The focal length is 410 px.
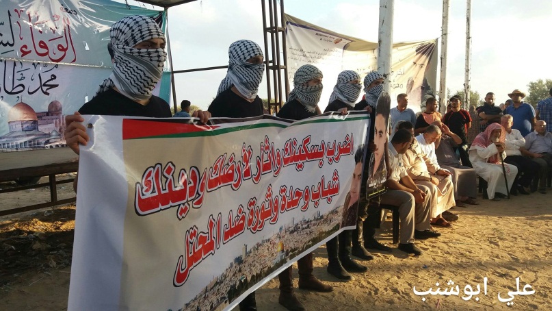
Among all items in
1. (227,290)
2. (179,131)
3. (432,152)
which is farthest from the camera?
(432,152)

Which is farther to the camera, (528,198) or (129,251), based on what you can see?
(528,198)

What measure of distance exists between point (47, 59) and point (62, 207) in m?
2.39

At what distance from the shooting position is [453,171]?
22.1 ft

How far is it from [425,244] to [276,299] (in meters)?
2.40

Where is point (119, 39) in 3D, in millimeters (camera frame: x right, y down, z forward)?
(-772, -571, 1998)

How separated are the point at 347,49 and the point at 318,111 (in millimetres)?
5710

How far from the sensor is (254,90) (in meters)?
2.88

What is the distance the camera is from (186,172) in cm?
189

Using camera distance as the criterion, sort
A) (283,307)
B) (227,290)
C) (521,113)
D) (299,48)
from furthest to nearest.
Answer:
(521,113) → (299,48) → (283,307) → (227,290)

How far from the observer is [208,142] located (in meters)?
2.05

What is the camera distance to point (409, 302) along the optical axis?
3402 millimetres

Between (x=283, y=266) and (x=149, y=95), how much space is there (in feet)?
4.88

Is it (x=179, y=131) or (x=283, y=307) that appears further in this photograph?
(x=283, y=307)

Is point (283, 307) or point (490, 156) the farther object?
point (490, 156)

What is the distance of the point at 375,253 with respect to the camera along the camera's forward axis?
4.66 m

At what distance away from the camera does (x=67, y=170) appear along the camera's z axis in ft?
12.3

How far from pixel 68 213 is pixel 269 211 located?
497 centimetres

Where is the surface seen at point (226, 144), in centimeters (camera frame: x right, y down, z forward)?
(-27, -6, 218)

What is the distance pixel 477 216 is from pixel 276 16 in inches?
182

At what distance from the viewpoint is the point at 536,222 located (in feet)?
19.8

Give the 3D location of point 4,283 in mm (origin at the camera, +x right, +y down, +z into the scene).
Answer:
(-2451, 1151, 3660)

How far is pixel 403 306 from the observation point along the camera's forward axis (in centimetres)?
332
